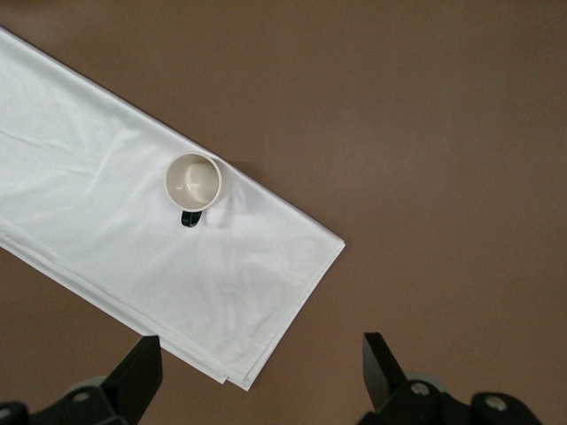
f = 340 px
### the depth at point (388, 167) (cm)? Round it.
61 centimetres.

### What's the camera depth reading for point (169, 188) (cm)? Round it.
59 centimetres.

### Give the depth of point (194, 305) relative to the camera. Measure in cm. Round it.
63 centimetres.

### Judge whether point (381, 273) lies more than 29 centimetres away from the camera. Reply YES or NO.
YES.

### Compute the depth of point (288, 287) in camera coordinates. Measure in cm. Round it.
63 centimetres.

### Distance of point (310, 216) from the lens (cm)? Round it.
62 centimetres.

